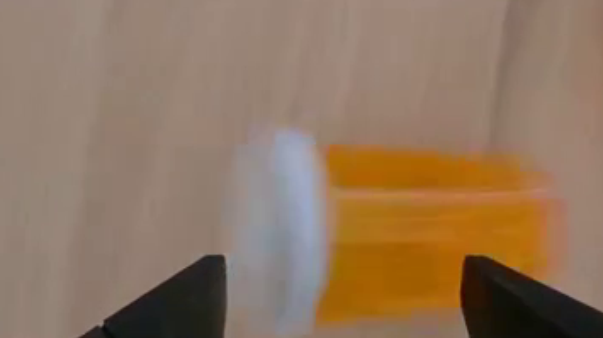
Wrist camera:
Measure how far the surface at (4, 153) and the orange medicine bottle at (396, 240) are from each other. [inches] A rough figure will do. Digits only.
7
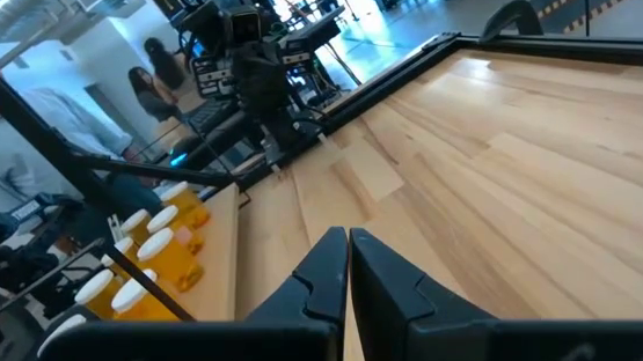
Measure how far the table at (457, 163) and the surface at (99, 90) are from each other. [inches] A rough figure will do. Digits only.
175
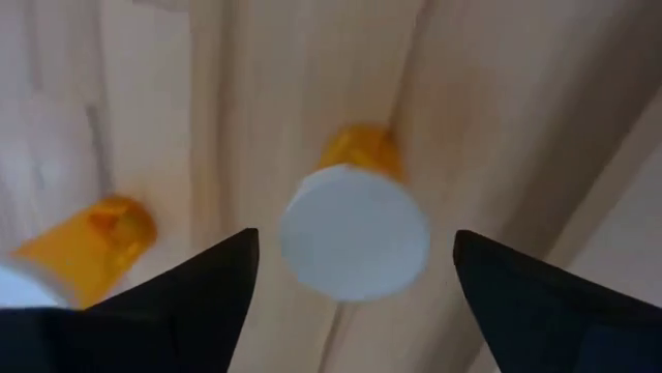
Measure how far the white cap at (355, 247) and the surface at (62, 201) are from each other. [inches] A rough figure will do. Digits only.
8
